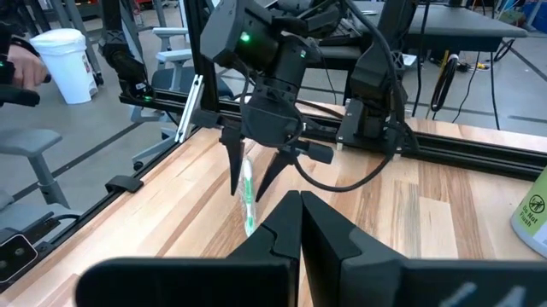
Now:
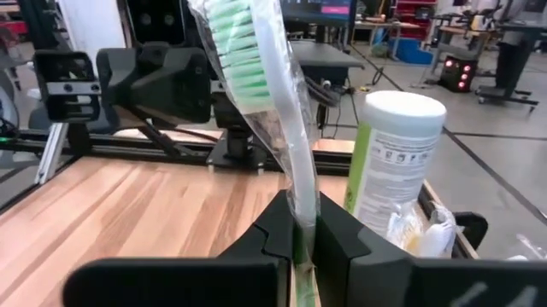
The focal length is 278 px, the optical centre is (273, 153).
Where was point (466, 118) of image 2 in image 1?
out of view
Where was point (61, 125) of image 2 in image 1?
[198, 88]
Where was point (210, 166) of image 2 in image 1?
[339, 144]
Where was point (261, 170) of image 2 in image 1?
[397, 156]
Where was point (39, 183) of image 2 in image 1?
[179, 142]
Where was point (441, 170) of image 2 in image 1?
out of view
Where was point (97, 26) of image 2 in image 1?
out of view
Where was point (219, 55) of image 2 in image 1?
moved
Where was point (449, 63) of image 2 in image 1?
out of view
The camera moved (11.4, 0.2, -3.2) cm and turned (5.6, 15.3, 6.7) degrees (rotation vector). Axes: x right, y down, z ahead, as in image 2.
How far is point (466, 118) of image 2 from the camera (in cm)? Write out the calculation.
Same point in image 1: out of view, so can't triangulate
Depth by eye ≈ 322.7 cm
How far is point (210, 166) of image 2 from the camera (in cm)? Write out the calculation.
Same point in image 1: (339, 144)
Lens distortion: small
Without the rotation = (339, 144) rotated by (-5.6, -15.3, -6.7) degrees = (264, 168)
Parallax in x = 264 - 210 = 54 px
Pixels from centre = 264 - 273 = -9 px
Depth = (focal length × move right - pixels from centre × move ahead) / parallax = (278 × 11.4 - (-9) × (-3.2)) / 54 = (3169.2 - 28.8) / 54 = 3140.4 / 54 = 58.2 cm
